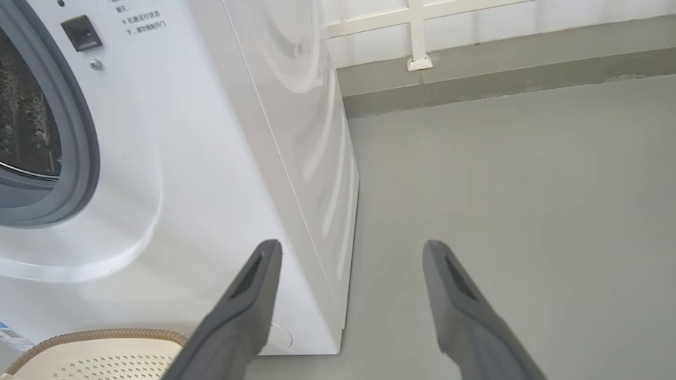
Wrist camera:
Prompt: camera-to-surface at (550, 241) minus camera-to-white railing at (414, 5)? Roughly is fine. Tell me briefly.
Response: That's about -0.37 meters.

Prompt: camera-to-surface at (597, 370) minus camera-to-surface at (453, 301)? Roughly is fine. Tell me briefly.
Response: That's about 0.32 meters.

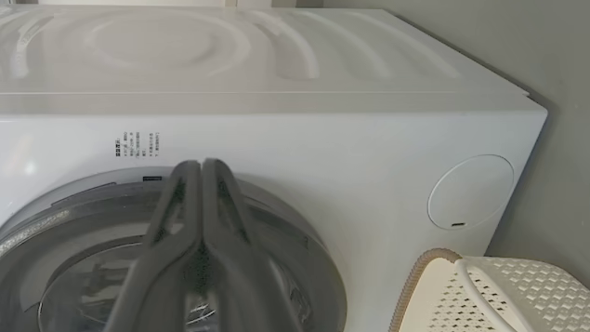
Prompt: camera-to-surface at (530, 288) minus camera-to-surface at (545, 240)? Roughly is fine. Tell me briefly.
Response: That's about -0.13 meters.

